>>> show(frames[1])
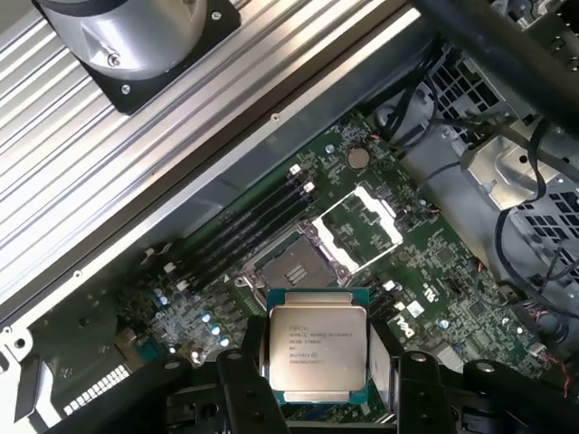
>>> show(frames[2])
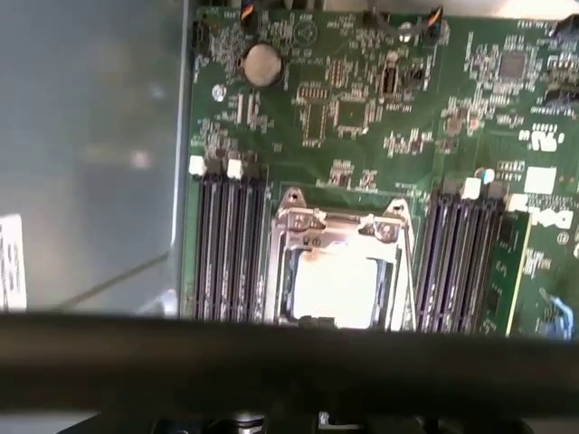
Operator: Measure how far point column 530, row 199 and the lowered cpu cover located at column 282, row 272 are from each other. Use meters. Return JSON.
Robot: {"result_m": 0.132}
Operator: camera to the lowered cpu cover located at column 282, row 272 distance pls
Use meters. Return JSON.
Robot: {"result_m": 0.198}
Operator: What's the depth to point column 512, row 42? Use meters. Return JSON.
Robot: {"result_m": 0.169}
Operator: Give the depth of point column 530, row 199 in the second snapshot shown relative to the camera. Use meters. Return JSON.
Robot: {"result_m": 0.178}
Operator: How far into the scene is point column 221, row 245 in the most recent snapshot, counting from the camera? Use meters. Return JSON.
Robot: {"result_m": 0.203}
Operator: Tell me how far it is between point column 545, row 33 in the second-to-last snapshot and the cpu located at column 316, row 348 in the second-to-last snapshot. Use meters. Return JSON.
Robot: {"result_m": 0.273}
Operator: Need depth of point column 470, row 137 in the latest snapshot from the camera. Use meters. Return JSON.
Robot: {"result_m": 0.178}
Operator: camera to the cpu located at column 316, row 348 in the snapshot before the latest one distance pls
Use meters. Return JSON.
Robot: {"result_m": 0.153}
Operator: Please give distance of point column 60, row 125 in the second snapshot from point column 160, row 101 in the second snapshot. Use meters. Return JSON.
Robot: {"result_m": 0.065}
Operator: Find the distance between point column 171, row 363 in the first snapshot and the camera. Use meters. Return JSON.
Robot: {"result_m": 0.108}
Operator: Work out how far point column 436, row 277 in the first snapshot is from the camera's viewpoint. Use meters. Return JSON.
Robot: {"result_m": 0.336}
